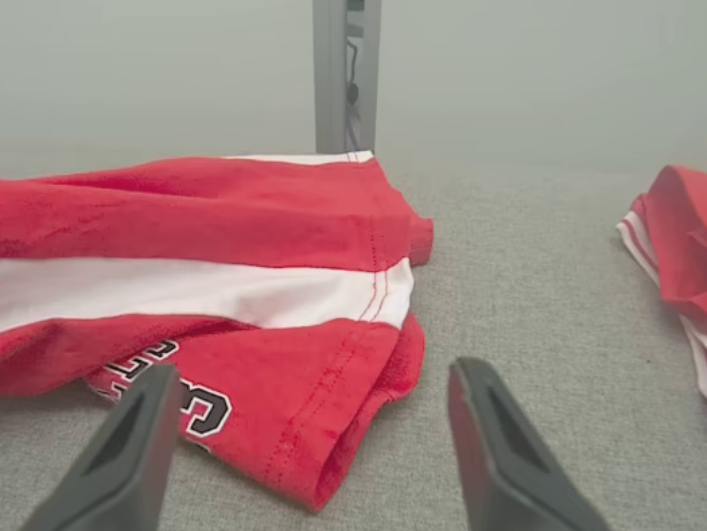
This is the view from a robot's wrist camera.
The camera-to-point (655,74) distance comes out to 70 cm.
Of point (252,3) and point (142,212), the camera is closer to point (142,212).
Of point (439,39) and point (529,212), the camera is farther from point (439,39).
